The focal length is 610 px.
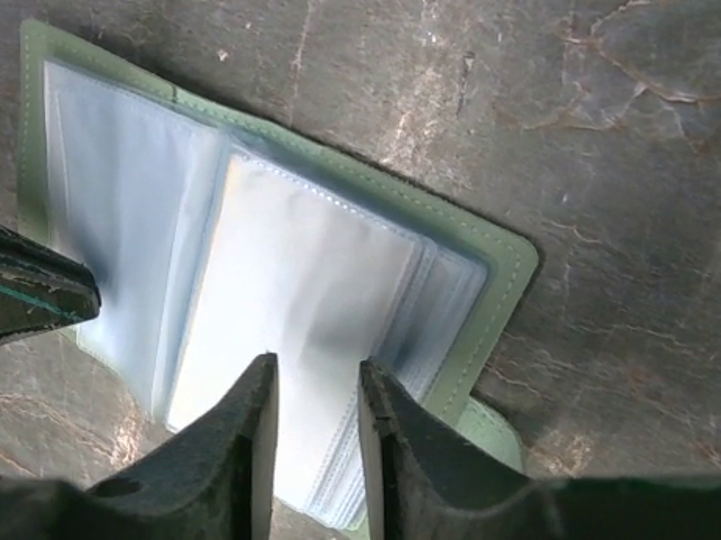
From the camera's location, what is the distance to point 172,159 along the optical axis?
168 mm

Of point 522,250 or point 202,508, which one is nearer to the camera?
point 202,508

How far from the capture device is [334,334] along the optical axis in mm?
155

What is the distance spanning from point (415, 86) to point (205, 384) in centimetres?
10.4

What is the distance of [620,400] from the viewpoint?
140mm

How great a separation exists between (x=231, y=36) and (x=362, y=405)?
99 millimetres

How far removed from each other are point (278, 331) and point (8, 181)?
0.125 meters

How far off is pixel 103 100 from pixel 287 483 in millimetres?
124

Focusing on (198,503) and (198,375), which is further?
(198,375)

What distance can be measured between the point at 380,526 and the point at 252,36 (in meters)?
0.120

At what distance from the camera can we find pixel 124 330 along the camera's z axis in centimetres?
19.5

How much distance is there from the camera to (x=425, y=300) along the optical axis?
147 mm

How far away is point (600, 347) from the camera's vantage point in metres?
0.139

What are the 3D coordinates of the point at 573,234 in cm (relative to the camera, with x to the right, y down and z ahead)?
(4.6, -0.7, 13.6)

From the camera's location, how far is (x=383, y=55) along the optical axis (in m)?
0.143

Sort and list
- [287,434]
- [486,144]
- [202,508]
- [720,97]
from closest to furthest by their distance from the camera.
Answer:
1. [202,508]
2. [720,97]
3. [486,144]
4. [287,434]

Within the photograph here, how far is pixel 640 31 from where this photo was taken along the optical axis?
12.1cm

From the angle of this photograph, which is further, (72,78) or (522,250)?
(72,78)

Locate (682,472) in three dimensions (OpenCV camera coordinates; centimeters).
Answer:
(7.2, 4.5, 13.8)

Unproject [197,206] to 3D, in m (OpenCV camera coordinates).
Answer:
(-0.045, -0.017, 0.166)

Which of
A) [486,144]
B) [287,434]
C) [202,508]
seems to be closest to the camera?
[202,508]

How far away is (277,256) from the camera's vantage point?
158mm

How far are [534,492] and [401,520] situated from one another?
4.2cm
